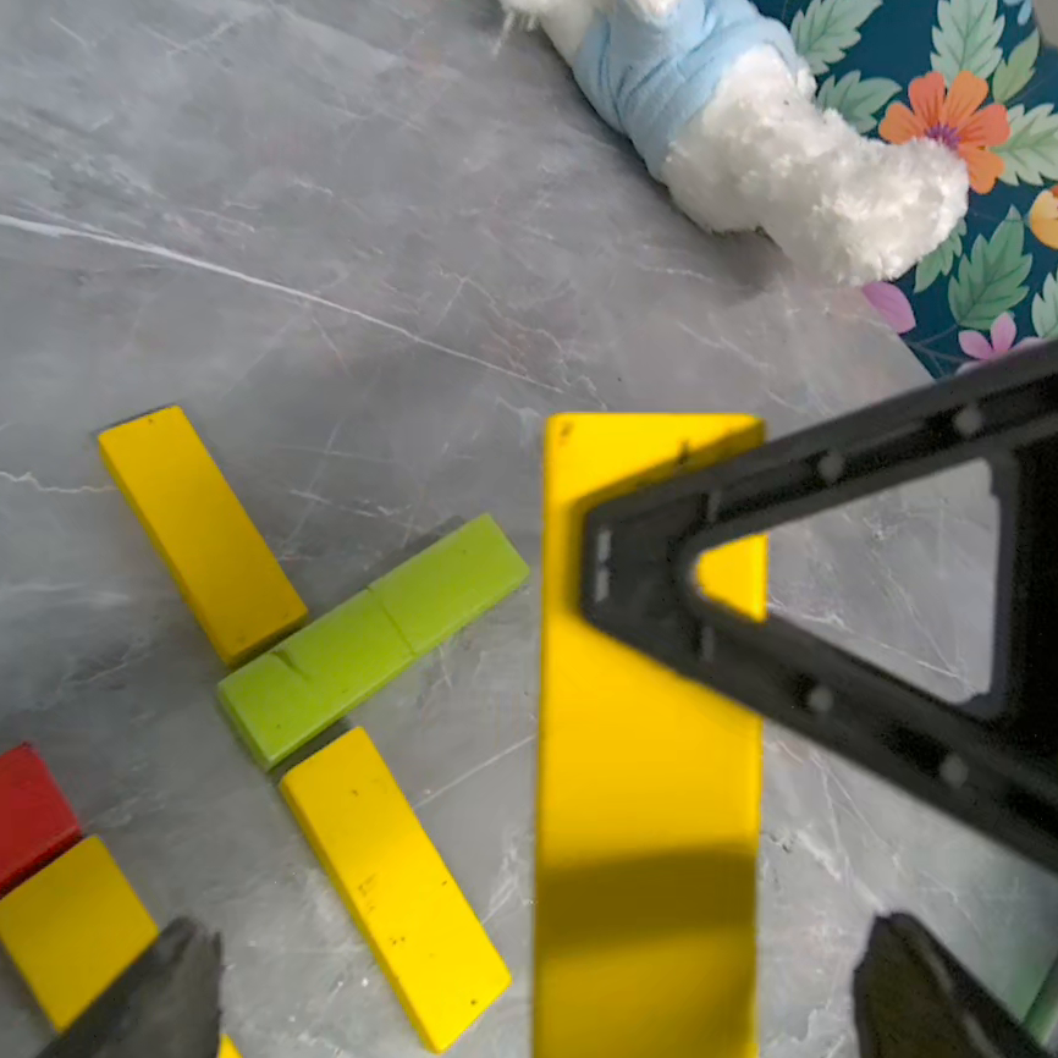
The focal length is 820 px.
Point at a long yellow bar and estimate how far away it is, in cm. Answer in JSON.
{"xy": [644, 767], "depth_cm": 10.6}
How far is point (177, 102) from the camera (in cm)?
39.6
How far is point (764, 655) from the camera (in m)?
0.09
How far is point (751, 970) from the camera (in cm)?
10.7
